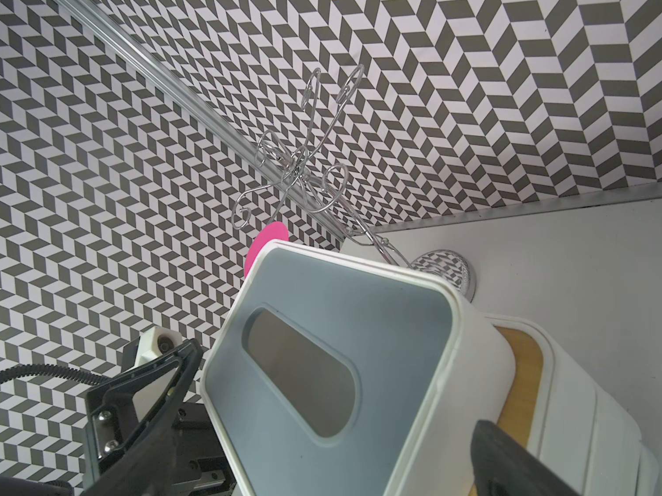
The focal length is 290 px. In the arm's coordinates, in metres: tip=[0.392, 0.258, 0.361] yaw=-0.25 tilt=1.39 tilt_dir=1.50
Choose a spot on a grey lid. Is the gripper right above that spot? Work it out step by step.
Grey lid: at (378, 321)
Spot straight below the gripper: (365, 463)
Gap right in the image ≈ 0.022 m
Gap up in the image ≈ 0.045 m
Image right, in the arm's axes = (cos(yaw), sin(yaw)) = (cos(-0.25), sin(-0.25)) = (0.969, -0.247)
Image up, in the arm's axes = (-sin(yaw), cos(yaw)) = (0.247, 0.969)
Move = gap right · image right + gap up · image up = 0.022 · (0.969, -0.247) + 0.045 · (0.247, 0.969) = (0.032, 0.038) m
Goal = tip + move = (0.392, 0.258) + (0.032, 0.038) = (0.424, 0.296) m
Length of the move = √(0.032² + 0.038²) = 0.050 m
Lined up (within 0.02 m)? 0.050 ≥ 0.02, so no
